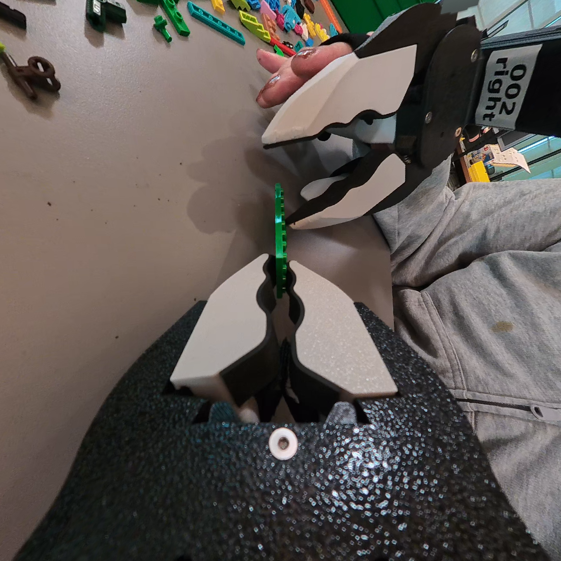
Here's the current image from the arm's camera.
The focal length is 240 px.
The spot at (x=560, y=225) or the spot at (x=194, y=422): which one is farther away from the camera? Answer in JSON.

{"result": "spot at (x=560, y=225)"}

What's the camera depth reading for the spot at (x=453, y=293)? [inches] Answer in JSON.

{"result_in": 10.4}

Need the farther of the spot at (x=273, y=78) and the spot at (x=341, y=260) from the camera. Answer in JSON.

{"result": "spot at (x=341, y=260)"}

At what distance from the camera does the spot at (x=220, y=160) appear? [inches] Answer in JSON.

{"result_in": 5.9}

At what distance from the camera does the spot at (x=76, y=287) appear? [inches] Answer in JSON.

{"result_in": 3.4}

Say how far the spot at (x=453, y=293) is from the spot at (x=341, y=260). [inches] Answer in JSON.

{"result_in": 5.9}

